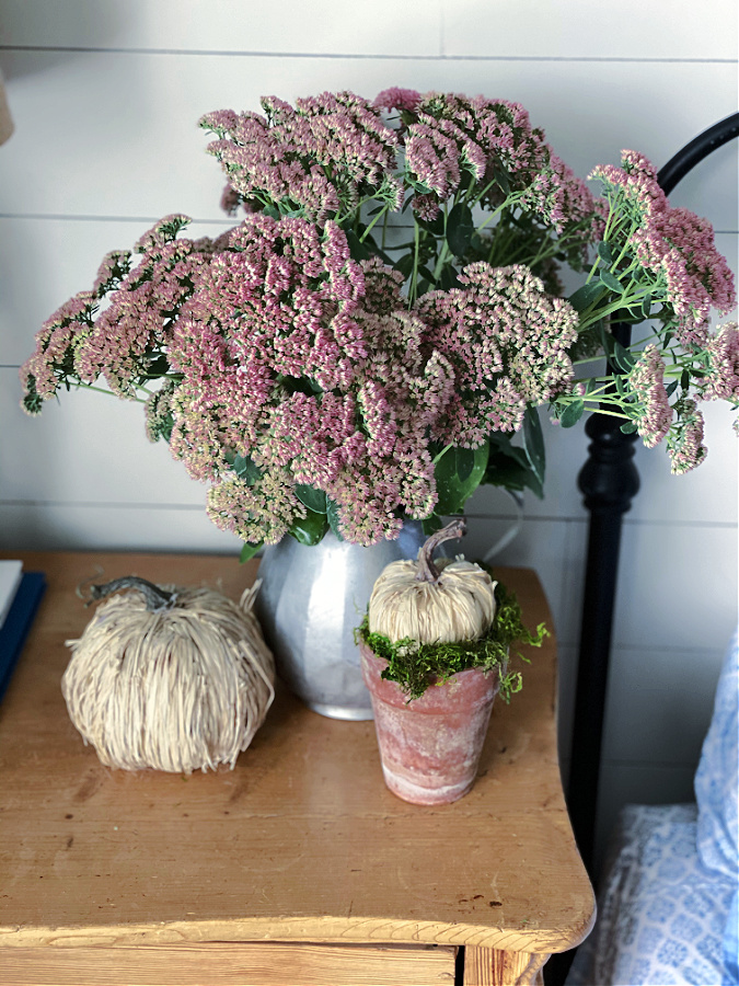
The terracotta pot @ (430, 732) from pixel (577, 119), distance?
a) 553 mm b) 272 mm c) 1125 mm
a) 553 mm
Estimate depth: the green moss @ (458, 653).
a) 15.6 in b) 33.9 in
b) 33.9 in
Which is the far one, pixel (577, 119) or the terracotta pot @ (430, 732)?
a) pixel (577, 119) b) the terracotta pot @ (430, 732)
a) pixel (577, 119)
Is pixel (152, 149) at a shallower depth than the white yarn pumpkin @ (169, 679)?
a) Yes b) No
b) No
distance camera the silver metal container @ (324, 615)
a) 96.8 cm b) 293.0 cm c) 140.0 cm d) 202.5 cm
a) 96.8 cm
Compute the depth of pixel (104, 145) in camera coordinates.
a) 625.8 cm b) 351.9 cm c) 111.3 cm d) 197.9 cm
c) 111.3 cm
